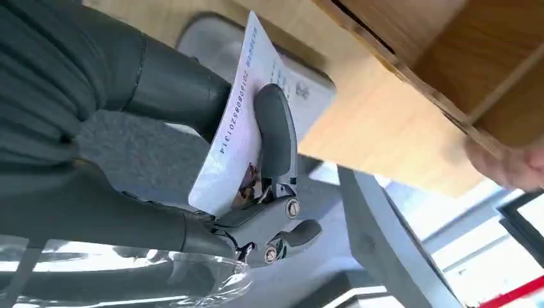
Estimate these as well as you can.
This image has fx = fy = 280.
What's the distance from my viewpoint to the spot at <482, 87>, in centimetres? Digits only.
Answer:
13.9
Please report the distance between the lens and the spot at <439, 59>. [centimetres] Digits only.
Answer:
16.0
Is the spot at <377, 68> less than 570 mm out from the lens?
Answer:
Yes
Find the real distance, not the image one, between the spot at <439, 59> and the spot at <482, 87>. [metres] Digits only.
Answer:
0.032
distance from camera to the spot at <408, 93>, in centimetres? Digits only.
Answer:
27.7
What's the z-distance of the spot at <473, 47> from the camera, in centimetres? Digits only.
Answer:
14.6
